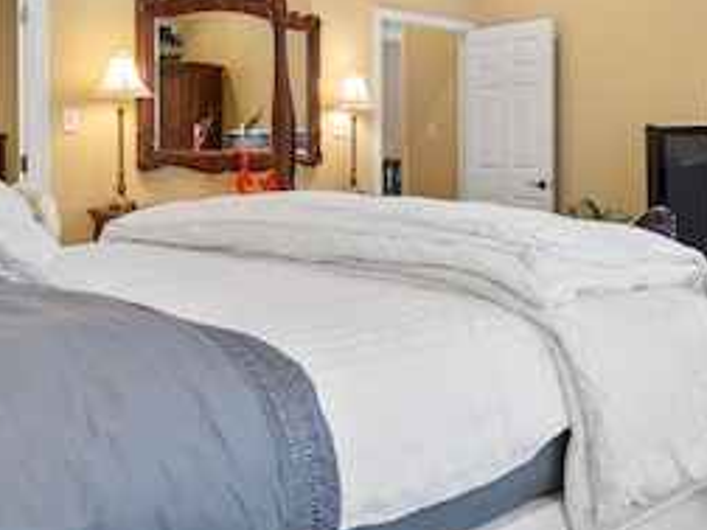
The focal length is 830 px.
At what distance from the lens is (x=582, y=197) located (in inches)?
215

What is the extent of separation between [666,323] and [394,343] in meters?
0.59

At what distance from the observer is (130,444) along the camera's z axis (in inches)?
41.6

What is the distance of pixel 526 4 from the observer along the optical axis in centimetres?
562

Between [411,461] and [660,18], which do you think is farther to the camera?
[660,18]

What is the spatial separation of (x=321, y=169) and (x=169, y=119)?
106 centimetres

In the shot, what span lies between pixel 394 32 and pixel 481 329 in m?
5.00

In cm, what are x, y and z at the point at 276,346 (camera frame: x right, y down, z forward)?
(-11, 11, 132)

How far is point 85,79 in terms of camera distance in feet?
14.7

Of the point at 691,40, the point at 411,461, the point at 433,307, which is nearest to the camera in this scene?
the point at 411,461

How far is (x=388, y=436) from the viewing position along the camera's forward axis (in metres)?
1.26

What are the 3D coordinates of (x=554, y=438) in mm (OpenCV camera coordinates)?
(358, 300, 1483)

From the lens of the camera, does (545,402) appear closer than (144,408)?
No

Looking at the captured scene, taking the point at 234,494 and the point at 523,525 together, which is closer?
the point at 234,494

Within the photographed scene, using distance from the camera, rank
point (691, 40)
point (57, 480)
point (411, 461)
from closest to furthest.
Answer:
point (57, 480) < point (411, 461) < point (691, 40)

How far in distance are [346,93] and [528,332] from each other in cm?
400

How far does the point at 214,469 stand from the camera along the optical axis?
1086 mm

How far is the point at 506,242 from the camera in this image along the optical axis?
1624mm

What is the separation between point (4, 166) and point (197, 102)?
103 cm

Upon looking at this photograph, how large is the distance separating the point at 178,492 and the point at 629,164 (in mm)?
4565

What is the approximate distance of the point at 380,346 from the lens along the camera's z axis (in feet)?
4.42

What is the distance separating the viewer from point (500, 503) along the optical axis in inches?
57.5

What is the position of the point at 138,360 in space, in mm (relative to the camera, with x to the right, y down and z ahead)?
(-274, 118, 1206)
